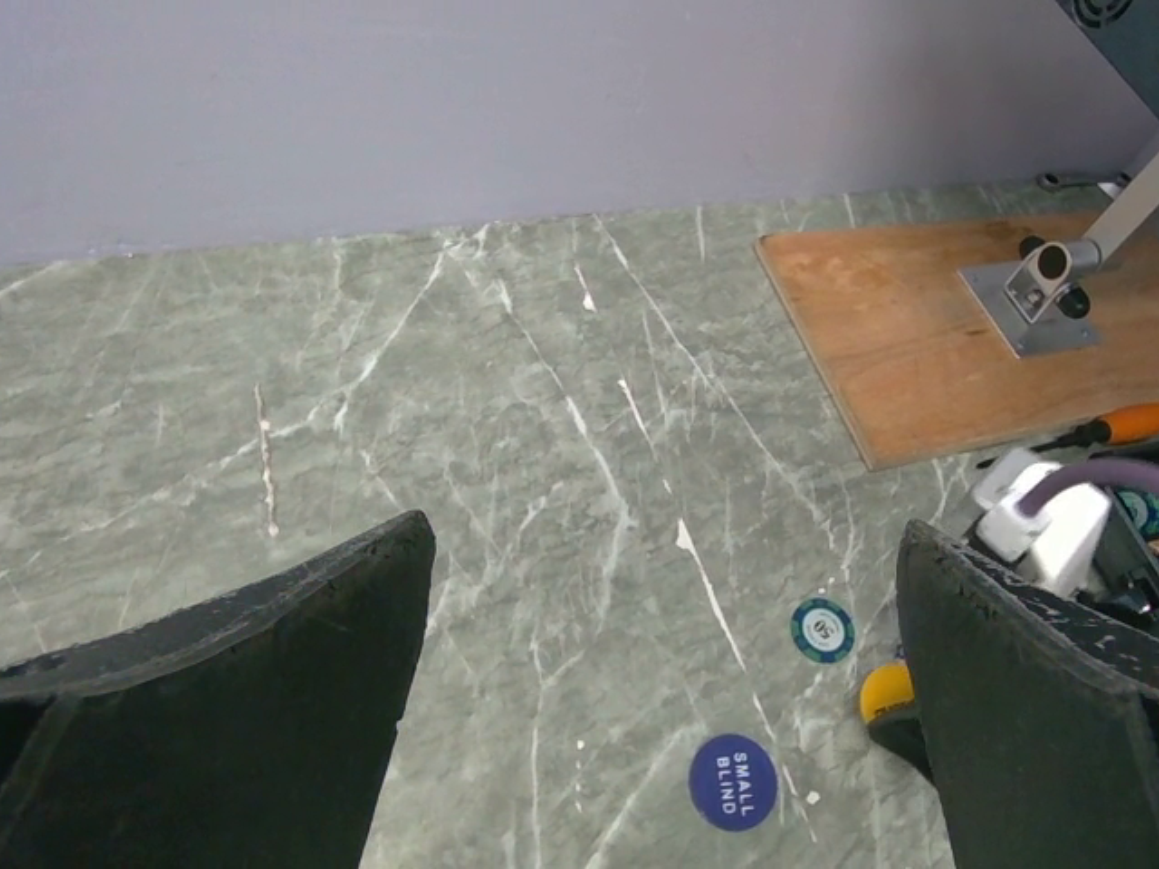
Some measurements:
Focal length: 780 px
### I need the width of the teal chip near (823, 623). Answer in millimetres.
approximately 40 mm

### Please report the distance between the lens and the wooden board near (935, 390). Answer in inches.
approximately 23 in

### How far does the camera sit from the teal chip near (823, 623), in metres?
approximately 0.47 m

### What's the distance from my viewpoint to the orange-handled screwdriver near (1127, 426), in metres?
approximately 0.61 m

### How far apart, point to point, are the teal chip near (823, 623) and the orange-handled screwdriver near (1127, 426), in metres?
approximately 0.32 m

